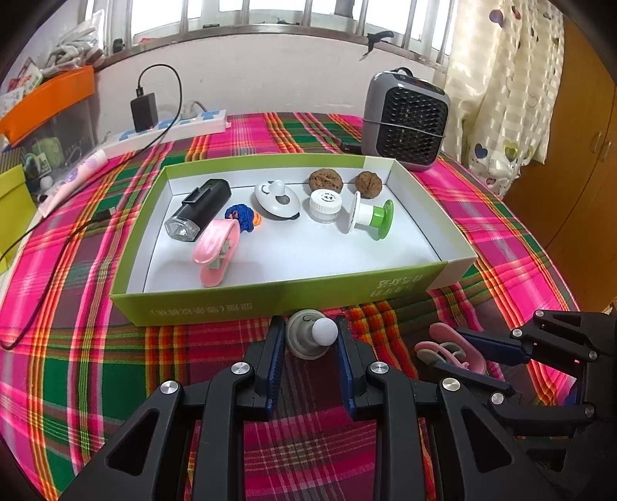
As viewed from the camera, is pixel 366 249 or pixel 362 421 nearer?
pixel 362 421

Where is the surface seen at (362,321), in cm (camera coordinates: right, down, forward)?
(3.3, 3.6, 14.1)

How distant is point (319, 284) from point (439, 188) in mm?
257

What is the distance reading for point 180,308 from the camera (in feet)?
0.357

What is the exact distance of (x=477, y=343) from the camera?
0.110 metres

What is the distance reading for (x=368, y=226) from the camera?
7.91 inches

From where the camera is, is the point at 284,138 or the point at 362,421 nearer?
the point at 362,421

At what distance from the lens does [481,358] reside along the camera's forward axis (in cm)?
10.6

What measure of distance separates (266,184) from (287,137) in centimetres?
19.3

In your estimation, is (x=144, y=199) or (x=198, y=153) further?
(x=198, y=153)

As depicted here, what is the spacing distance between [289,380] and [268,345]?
0.037 m

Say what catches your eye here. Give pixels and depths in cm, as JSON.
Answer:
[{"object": "green box", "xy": [216, 305], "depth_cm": 11.3}, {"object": "grey knob", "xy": [309, 338], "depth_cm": 10.2}]

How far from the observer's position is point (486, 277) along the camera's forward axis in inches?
7.05

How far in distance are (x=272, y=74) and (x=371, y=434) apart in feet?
2.008

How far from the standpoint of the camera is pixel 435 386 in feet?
0.221

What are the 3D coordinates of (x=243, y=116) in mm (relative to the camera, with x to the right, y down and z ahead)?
(-130, -293, 401)

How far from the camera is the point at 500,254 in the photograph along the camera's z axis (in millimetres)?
205

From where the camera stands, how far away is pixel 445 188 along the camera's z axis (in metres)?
0.283
